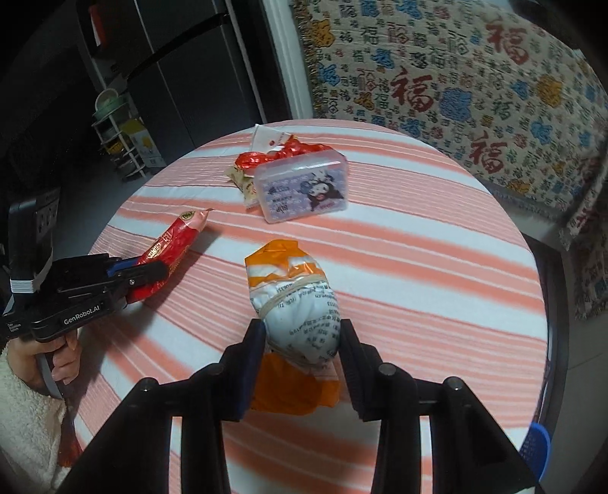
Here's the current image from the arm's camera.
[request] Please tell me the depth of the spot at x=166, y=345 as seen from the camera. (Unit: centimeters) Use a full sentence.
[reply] The spot at x=166, y=345 has a depth from the camera of 18.3 centimeters.
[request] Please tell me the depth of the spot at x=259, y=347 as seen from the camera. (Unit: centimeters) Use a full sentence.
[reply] The spot at x=259, y=347 has a depth from the camera of 9.8 centimeters.
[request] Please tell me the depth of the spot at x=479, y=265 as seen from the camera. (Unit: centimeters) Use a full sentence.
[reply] The spot at x=479, y=265 has a depth from the camera of 18.1 centimeters.
